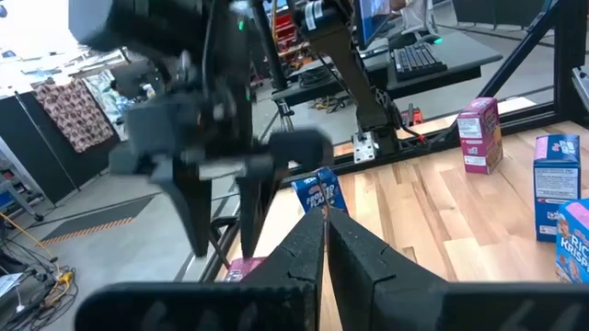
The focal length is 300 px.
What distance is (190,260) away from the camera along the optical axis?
223.8 cm

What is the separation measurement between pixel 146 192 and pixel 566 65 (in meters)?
4.239

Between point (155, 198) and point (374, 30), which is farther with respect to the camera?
point (155, 198)

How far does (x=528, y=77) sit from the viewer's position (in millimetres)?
2907

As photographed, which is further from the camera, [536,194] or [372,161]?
[372,161]

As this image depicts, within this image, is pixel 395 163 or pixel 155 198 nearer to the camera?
pixel 395 163

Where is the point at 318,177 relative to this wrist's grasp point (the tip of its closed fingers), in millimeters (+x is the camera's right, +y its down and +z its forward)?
(26, -3, 389)

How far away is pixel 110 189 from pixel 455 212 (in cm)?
516.8

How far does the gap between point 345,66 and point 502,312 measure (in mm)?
543

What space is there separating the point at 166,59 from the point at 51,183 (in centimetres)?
583.1

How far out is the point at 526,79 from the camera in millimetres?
2903

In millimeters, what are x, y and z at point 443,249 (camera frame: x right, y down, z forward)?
(216, 120, 439)

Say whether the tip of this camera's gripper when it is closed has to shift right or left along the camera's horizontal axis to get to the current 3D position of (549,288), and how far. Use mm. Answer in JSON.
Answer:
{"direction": "right", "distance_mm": 20}

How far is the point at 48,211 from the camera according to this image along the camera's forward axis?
475.7 cm

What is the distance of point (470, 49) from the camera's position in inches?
42.81

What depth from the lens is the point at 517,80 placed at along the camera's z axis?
2961 millimetres

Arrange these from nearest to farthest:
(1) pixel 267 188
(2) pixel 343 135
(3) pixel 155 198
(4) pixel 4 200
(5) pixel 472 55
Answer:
1. (1) pixel 267 188
2. (5) pixel 472 55
3. (2) pixel 343 135
4. (3) pixel 155 198
5. (4) pixel 4 200

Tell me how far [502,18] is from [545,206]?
20.063 feet

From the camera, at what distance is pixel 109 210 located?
3.808m

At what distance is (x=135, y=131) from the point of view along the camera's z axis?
0.641 feet

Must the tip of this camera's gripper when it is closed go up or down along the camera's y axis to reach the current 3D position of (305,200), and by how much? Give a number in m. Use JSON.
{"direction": "down", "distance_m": 0.036}

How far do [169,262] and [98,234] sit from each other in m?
1.514

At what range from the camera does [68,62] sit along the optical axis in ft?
16.315

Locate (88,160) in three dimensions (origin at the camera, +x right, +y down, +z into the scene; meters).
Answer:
(-3.627, -0.138, 5.142)

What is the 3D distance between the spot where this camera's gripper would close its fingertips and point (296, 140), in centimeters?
10.9

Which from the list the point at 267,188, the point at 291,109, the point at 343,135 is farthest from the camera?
the point at 343,135

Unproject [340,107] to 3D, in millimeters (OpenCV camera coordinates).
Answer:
(608, -850, 4138)
